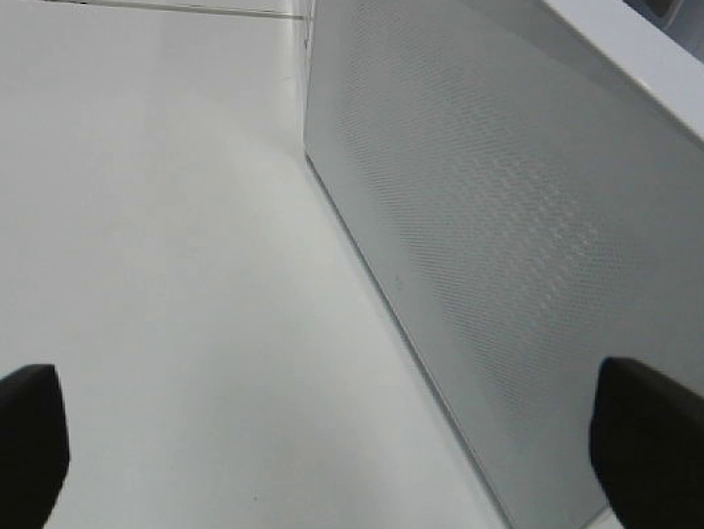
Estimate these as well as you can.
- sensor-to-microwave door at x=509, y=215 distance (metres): 0.290
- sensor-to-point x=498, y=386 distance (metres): 0.336
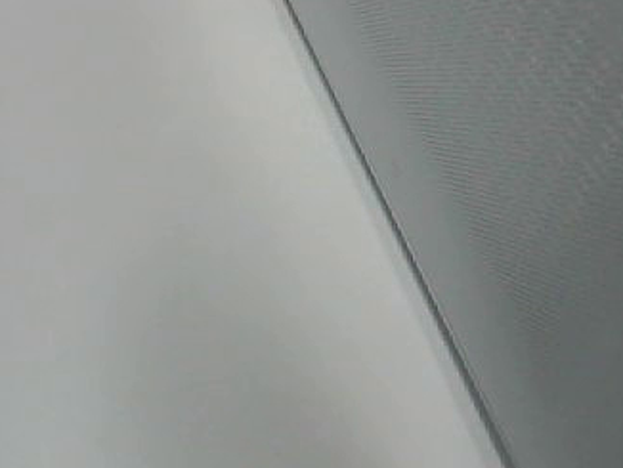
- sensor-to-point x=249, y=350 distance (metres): 0.405
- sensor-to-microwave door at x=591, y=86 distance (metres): 0.250
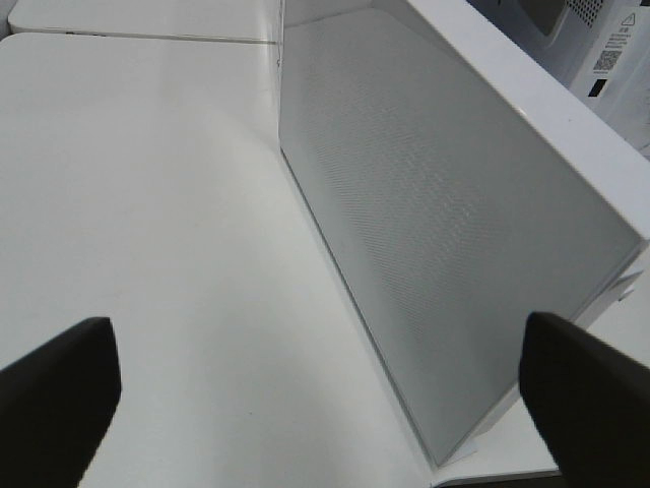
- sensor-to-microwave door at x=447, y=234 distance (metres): 0.263
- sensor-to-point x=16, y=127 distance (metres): 0.533
